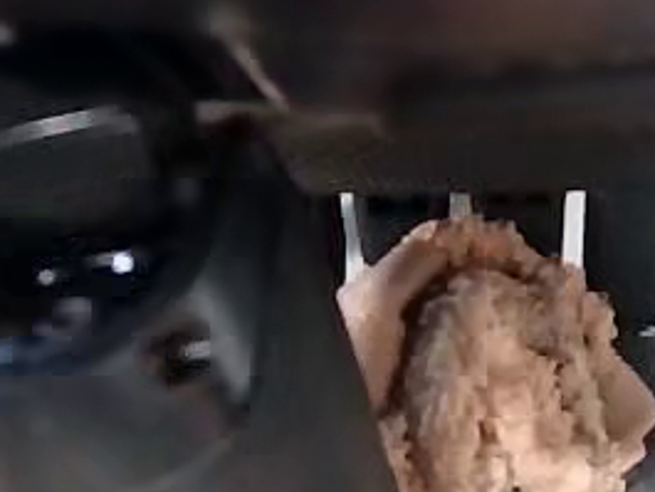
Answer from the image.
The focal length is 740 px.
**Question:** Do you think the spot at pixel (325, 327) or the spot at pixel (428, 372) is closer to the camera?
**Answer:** The spot at pixel (325, 327).

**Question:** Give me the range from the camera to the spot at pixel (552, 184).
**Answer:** 0.076 metres.

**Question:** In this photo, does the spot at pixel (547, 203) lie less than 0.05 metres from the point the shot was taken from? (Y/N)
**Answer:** N.

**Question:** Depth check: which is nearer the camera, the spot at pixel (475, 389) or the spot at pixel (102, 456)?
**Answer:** The spot at pixel (102, 456).

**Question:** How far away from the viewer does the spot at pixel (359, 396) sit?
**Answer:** 0.076 metres.

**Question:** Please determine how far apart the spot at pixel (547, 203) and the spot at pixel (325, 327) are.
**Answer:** 0.054 metres.

